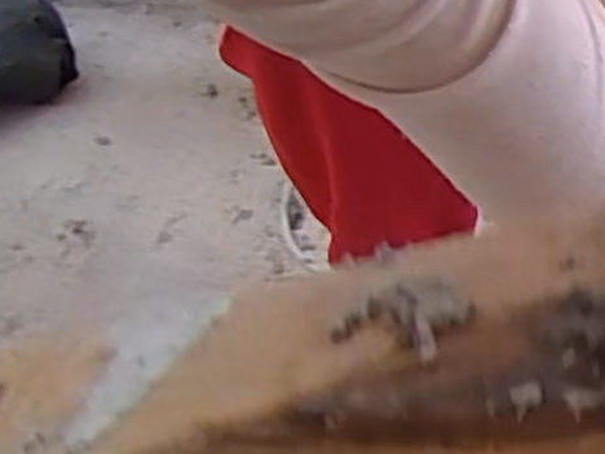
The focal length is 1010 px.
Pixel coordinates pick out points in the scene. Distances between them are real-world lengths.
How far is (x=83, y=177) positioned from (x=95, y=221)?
0.227 ft

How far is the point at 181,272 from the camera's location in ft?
3.319

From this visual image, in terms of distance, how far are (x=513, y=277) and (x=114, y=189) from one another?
3.310 ft

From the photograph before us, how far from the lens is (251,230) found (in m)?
1.065

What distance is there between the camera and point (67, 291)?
104.2cm

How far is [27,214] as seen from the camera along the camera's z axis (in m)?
1.110

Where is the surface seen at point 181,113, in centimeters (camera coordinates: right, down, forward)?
(-14.2, -13.4, 119.5)

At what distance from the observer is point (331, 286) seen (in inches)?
6.65

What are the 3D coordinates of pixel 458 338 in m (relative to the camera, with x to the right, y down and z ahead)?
(0.022, 0.016, 0.142)

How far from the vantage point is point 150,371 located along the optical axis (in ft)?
0.576

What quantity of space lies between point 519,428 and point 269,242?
3.030 ft

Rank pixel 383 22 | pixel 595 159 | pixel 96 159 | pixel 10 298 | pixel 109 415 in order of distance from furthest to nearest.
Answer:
pixel 96 159 → pixel 10 298 → pixel 595 159 → pixel 383 22 → pixel 109 415

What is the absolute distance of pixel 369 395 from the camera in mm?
141

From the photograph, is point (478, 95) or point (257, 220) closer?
point (478, 95)

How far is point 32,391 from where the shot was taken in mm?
194

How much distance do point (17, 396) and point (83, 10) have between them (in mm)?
1227

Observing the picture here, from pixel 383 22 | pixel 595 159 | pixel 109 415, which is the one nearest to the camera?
pixel 109 415

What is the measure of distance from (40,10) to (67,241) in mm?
346

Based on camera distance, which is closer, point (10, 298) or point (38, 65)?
point (10, 298)

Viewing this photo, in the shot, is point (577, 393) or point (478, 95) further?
point (478, 95)

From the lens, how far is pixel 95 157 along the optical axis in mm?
1163

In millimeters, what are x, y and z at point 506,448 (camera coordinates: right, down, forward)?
(27, 29, 134)
